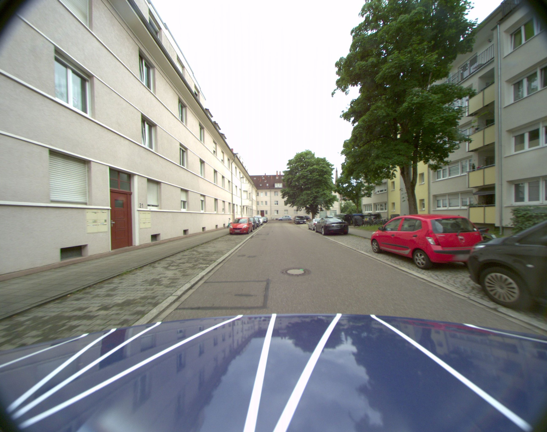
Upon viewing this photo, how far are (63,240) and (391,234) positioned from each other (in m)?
10.3

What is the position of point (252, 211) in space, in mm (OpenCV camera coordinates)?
(-5829, -1871, 50920)

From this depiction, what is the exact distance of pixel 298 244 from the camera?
36.5 ft

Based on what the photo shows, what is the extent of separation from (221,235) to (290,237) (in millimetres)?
5865

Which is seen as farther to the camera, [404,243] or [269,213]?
[269,213]

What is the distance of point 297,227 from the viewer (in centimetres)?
2684

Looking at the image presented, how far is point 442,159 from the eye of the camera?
14.2m

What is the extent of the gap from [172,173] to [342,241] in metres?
11.3

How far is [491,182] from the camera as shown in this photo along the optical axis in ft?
42.7

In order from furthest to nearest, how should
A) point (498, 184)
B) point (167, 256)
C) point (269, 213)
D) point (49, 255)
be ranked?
point (269, 213), point (498, 184), point (167, 256), point (49, 255)

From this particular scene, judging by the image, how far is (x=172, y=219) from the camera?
457 inches

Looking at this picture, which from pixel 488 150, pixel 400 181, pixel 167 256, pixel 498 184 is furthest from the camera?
pixel 400 181

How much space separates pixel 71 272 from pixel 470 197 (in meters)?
24.1

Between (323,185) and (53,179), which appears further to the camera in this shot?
(323,185)

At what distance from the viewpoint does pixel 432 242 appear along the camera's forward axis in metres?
5.20

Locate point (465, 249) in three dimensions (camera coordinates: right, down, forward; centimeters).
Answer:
(489, 81, 494)

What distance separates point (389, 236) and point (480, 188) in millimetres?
13988

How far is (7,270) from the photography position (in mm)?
4469

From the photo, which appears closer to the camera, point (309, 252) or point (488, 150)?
point (309, 252)

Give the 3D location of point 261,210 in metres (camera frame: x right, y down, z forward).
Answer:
(-4.41, -2.58, 67.44)

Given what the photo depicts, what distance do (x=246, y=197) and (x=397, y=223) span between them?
32344 mm

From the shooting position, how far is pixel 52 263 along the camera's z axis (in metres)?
5.35

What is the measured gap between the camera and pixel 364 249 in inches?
365
